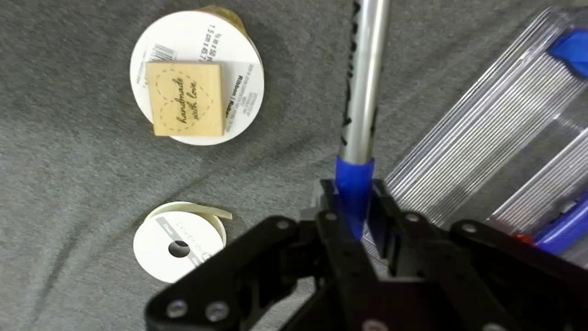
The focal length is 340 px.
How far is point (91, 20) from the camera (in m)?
0.25
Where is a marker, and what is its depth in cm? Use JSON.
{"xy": [365, 82], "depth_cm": 13.6}
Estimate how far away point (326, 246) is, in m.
0.10
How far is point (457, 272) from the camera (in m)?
0.09
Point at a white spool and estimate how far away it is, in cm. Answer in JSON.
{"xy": [244, 88], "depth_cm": 25.9}
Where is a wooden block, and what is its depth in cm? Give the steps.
Position in the image: (186, 99)
Endpoints: (185, 61), (185, 136)
Span in the image = 136 - 61 = 75 px
Physical span: about 5.3 cm
Distance = focal length * physical span / span in the image = 340 * 5.3 / 75 = 24.0 cm
